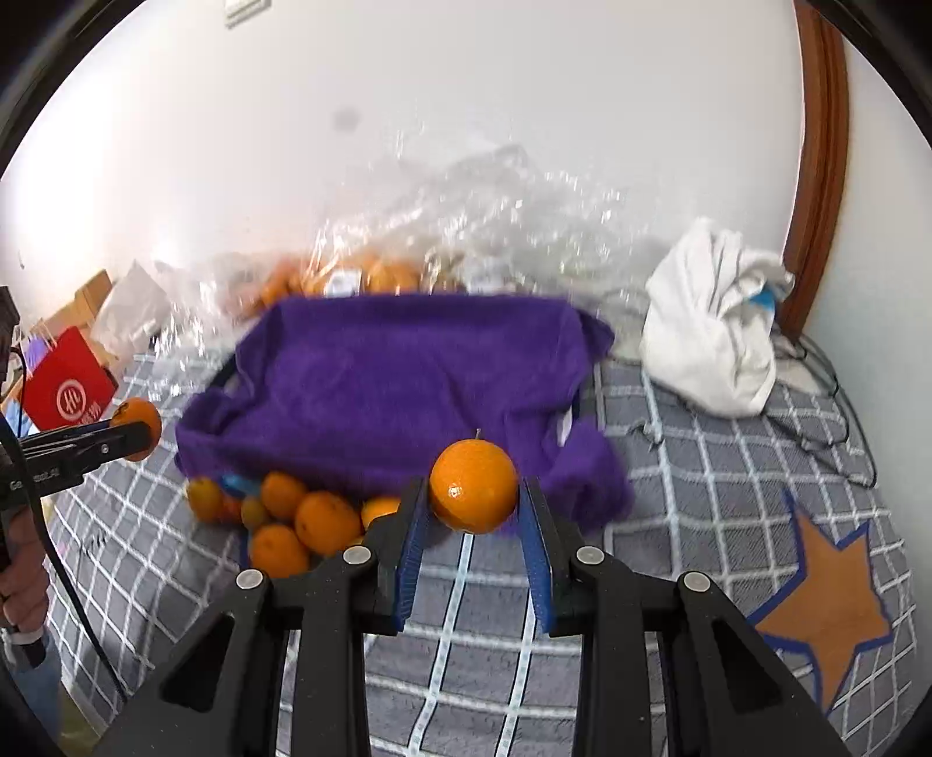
If the goal is to get the white cloth at pixel <714, 326> nearer the photo's vertical midline, should I tap its right or left side? Right.
If a curtain were drawn across the photo starting from the right edge, would the white cloth at pixel <714, 326> be hidden before the centre is? Yes.
